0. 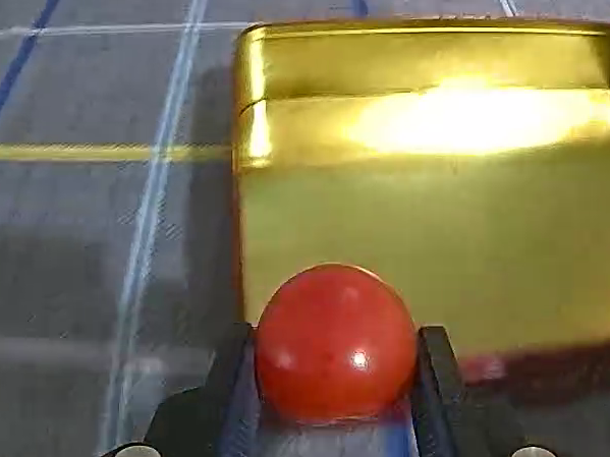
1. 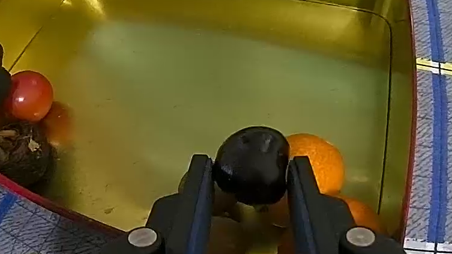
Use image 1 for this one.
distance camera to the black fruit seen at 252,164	10.9 cm.
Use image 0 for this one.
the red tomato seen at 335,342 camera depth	10.3 cm.
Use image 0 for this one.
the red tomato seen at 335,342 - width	2.9 cm.
